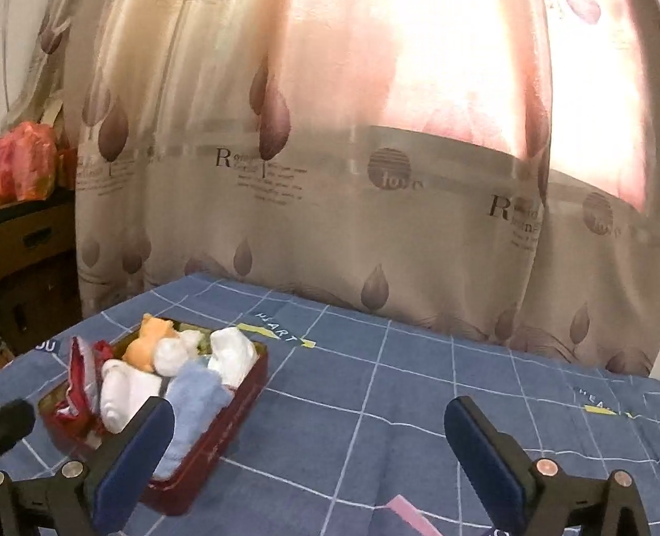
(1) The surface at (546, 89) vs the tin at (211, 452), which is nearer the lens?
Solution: tin at (211, 452)
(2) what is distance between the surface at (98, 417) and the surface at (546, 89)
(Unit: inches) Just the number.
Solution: 28
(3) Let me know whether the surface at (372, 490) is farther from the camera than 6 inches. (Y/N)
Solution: Y
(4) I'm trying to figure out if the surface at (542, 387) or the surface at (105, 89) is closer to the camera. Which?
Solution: surface at (542, 387)
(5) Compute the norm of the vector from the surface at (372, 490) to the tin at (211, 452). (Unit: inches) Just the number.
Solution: 6
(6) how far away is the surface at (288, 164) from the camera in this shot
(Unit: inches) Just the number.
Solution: 22
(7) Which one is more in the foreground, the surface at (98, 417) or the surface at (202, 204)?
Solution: surface at (98, 417)
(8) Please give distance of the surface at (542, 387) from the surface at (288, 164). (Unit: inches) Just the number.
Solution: 23
